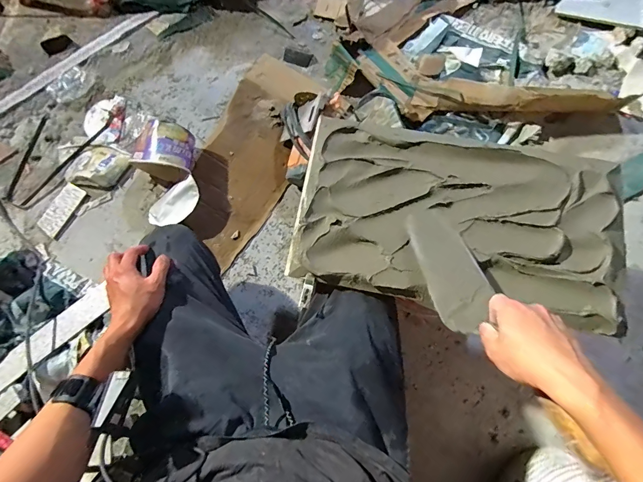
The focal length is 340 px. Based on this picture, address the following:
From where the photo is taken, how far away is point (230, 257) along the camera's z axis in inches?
33.09

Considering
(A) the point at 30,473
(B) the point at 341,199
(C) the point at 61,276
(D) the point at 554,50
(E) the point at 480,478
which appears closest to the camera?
(A) the point at 30,473

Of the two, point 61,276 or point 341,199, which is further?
point 61,276

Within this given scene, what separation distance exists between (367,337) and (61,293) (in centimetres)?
73.2

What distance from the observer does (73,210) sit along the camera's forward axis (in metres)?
0.885

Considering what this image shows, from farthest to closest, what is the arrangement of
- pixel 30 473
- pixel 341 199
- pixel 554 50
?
pixel 554 50, pixel 341 199, pixel 30 473

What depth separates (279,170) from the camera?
889 mm

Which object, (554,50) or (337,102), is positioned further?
(554,50)

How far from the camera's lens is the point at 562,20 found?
3.220 feet

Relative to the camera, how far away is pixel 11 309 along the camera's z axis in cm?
77.0

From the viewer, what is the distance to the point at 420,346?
0.781m

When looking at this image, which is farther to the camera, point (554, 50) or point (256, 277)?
point (554, 50)

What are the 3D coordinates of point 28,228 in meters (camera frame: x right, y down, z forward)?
(-0.753, -0.033, 0.882)

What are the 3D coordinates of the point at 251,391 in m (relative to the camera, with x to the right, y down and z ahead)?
(-0.104, 0.224, 0.509)

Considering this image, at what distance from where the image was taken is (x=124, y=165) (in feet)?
2.926

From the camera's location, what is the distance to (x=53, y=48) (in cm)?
99.0

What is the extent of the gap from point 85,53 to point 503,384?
4.613ft

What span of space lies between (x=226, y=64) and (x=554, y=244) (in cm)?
92.7

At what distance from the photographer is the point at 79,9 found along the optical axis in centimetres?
102.7

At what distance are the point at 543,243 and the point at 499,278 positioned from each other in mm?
92

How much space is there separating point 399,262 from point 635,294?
25.96 inches

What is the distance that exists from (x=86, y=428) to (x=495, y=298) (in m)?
0.520

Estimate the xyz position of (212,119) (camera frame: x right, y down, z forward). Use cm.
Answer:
(-29.8, -33.3, 93.8)
